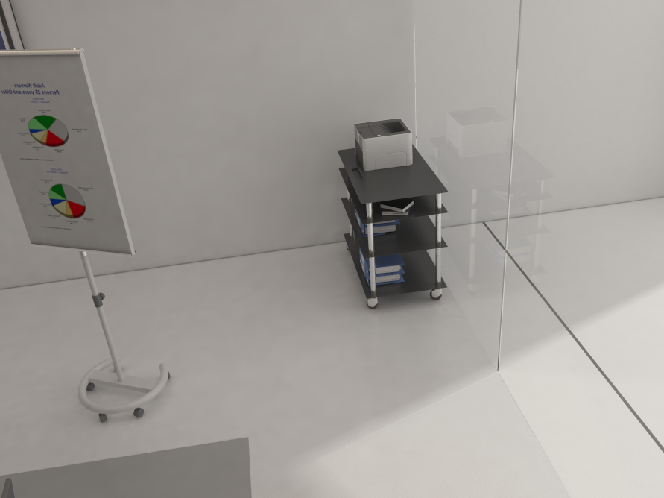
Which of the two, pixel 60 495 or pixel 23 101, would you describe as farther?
pixel 60 495

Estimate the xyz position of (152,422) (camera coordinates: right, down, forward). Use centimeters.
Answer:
(-105, 101, 382)

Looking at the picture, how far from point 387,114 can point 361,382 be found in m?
2.15

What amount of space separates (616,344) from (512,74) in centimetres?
136

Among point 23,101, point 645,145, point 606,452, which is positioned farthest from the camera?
point 23,101

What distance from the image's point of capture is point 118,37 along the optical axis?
454 cm

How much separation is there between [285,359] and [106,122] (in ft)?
7.19

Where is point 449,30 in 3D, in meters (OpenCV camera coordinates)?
(0.71, -1.31, 4.01)

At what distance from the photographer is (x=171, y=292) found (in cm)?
505

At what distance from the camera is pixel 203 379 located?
4.12 meters

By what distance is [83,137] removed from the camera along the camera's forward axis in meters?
3.16

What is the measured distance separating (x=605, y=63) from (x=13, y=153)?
109 inches

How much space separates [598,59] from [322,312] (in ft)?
8.97

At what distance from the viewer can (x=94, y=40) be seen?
4.52 meters

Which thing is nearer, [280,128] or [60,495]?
[60,495]

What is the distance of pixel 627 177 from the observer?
231 cm

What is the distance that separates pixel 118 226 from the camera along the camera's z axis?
11.1 feet

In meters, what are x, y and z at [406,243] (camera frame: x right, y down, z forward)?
(0.51, -0.04, 4.51)

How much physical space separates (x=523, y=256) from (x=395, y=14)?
7.46 feet

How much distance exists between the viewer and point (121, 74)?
4653 mm

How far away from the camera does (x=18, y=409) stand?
400 centimetres

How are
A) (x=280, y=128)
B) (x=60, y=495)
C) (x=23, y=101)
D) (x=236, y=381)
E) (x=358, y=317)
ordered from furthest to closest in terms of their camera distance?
(x=280, y=128)
(x=358, y=317)
(x=236, y=381)
(x=60, y=495)
(x=23, y=101)

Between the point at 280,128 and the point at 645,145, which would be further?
the point at 280,128
